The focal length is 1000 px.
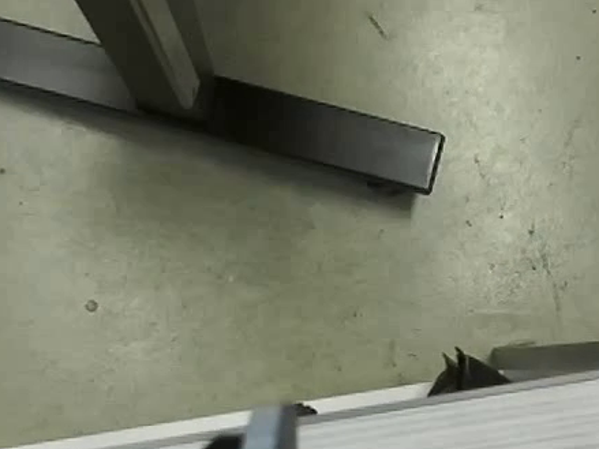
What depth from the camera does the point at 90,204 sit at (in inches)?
49.10

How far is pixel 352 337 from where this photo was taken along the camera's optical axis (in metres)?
1.215

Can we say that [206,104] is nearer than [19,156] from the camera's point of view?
Yes

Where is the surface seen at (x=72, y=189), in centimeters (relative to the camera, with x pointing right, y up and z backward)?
(-27.2, 4.1, -125.0)

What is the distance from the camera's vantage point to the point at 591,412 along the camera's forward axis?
28.1 cm

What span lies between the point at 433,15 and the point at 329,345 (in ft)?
1.404

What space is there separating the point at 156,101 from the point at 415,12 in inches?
13.78

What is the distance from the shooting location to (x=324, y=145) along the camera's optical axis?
117.9 cm

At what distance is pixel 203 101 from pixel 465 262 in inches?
14.41

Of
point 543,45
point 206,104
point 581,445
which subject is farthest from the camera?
point 543,45

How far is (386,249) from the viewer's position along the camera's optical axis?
1.228 meters

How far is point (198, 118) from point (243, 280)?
201 mm

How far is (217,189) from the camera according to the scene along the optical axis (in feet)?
4.086

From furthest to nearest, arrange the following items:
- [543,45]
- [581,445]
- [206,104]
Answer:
[543,45] → [206,104] → [581,445]

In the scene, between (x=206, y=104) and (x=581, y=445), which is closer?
(x=581, y=445)

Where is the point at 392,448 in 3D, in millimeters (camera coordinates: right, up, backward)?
(27, -64, -281)

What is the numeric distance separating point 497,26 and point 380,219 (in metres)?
0.281

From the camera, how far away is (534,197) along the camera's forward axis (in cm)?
122.9

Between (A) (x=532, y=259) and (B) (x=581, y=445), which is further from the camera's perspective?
(A) (x=532, y=259)

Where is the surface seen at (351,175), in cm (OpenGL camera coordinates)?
(6.4, 5.9, -122.5)

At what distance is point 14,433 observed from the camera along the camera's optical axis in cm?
121.0

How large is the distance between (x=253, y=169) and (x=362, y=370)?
0.280 m

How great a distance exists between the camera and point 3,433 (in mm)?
1210
